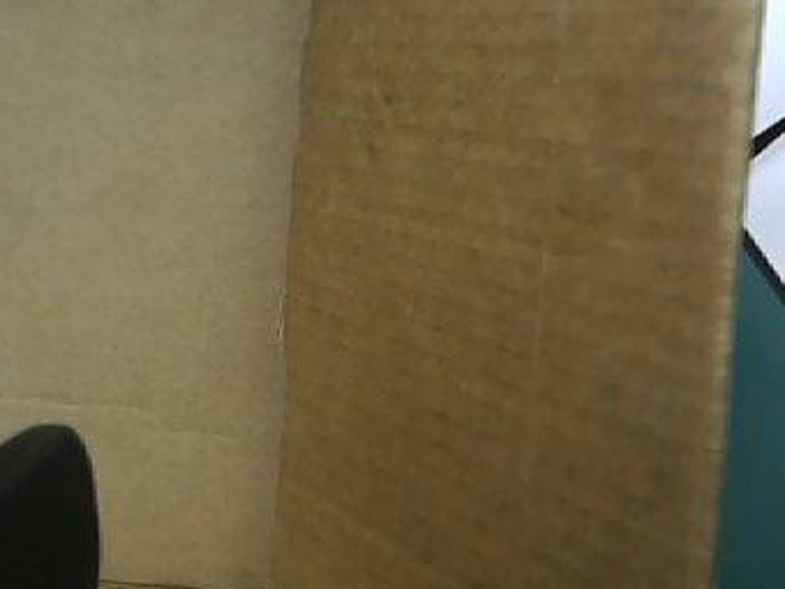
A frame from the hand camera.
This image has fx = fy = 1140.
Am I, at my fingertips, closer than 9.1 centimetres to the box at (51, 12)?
no
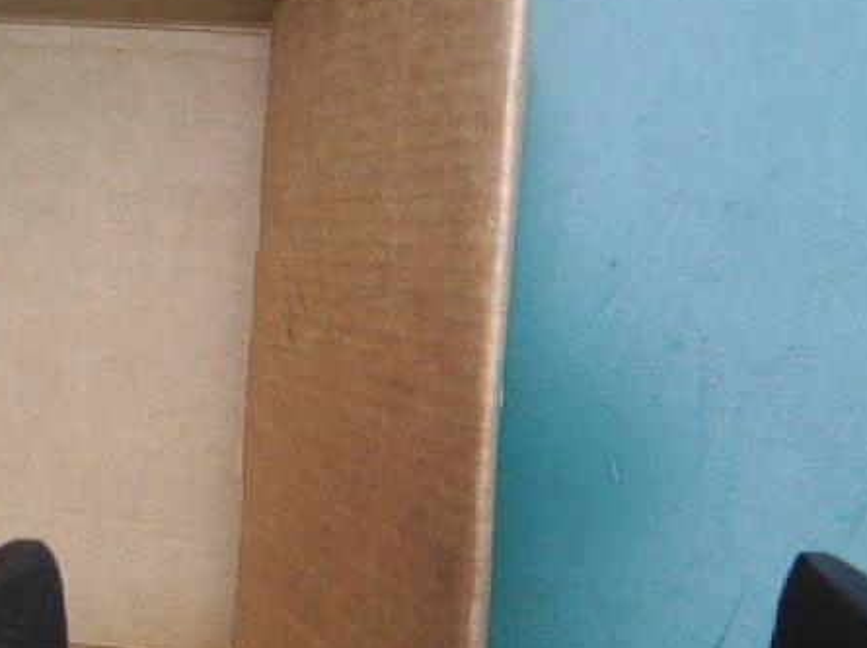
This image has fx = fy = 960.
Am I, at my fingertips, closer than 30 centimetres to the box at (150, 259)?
yes
